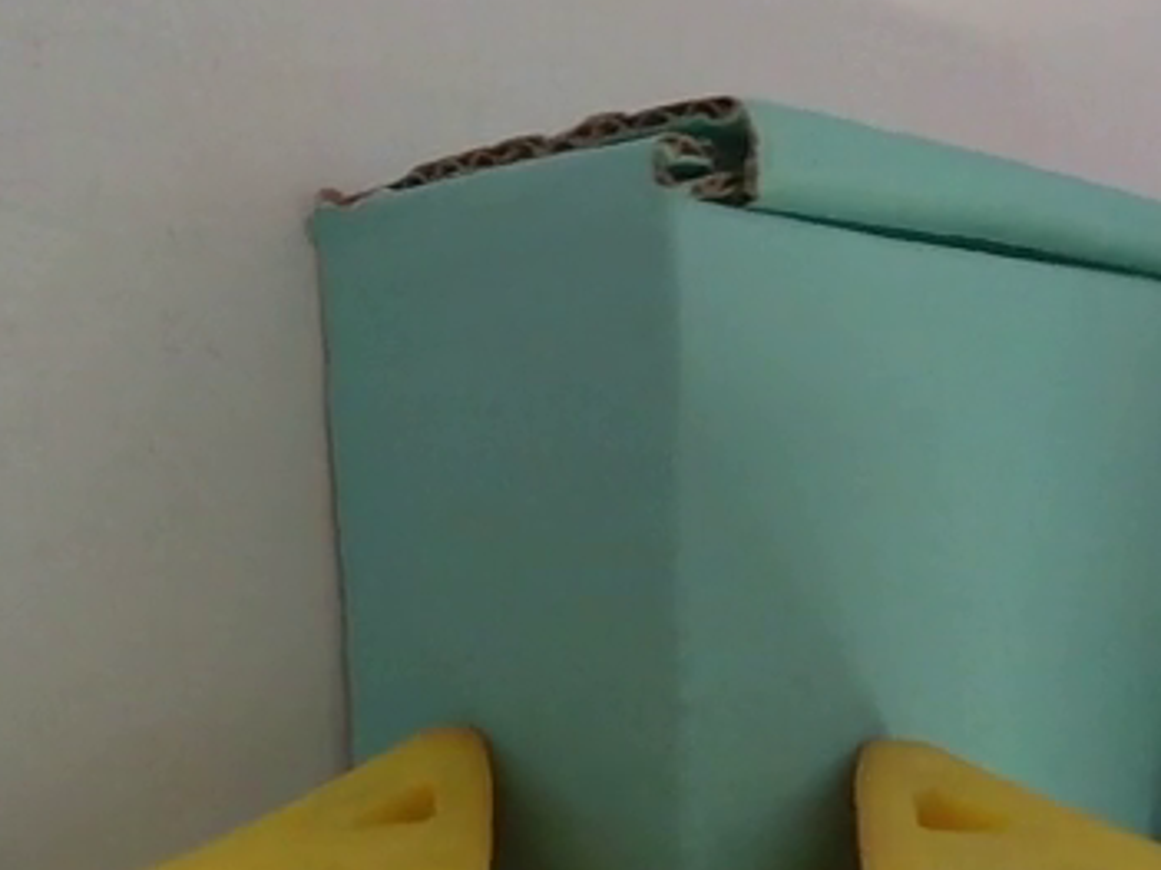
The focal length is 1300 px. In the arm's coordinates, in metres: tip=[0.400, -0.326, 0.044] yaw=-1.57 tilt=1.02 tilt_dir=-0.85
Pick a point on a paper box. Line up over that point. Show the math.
Paper box: at (785, 497)
Where the gripper would land: (451, 764)
Error right in the picture ≈ -0.006 m (measured in the arm's xy plane; from this camera angle, the point appears right of the landing spot)
Error up in the picture ≈ 0.022 m
Picture right, in the arm's axes = (cos(yaw), sin(yaw)) = (cos(-1.57), sin(-1.57)) = (0.001, -1.000)
Picture up, in the arm's axes = (-sin(yaw), cos(yaw)) = (1.000, 0.001)
Move = error right × picture right + error up × picture up = -0.006 × (0.001, -1.000) + 0.022 × (1.000, 0.001) = (0.022, 0.006) m
New position = tip + move = (0.400, -0.326) + (0.022, 0.006) = (0.422, -0.320) m
Distance to move = √(0.022² + 0.006²) = 0.023 m
Lined up to begin with (within 0.02 m)? 0.023 ≥ 0.02, so no
